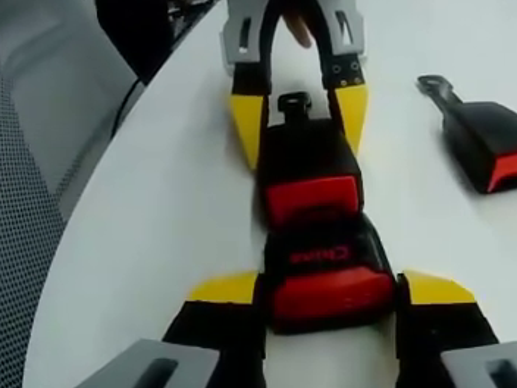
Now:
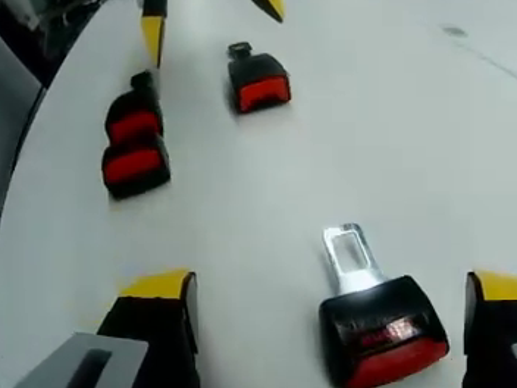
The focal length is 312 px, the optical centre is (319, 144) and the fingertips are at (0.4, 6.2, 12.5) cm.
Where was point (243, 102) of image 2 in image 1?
[496, 178]
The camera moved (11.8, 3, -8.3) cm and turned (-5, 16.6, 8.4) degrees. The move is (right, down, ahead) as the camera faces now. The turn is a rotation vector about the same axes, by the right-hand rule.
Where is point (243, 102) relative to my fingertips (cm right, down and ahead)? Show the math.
In image 1: (496, 178)
Lens distortion: too large to triangulate
Estimated depth ≈ 26.2 cm
Right of the camera ≈ -6.6 cm
Down from the camera ≈ -3.7 cm
Offset = (right, down, depth) - fingertips = (-6.6, -3.7, 26.2) - (0.4, 6.2, 12.5) = (-7.0, -9.9, 13.7) cm
Would closing now pinch that exact spot? no
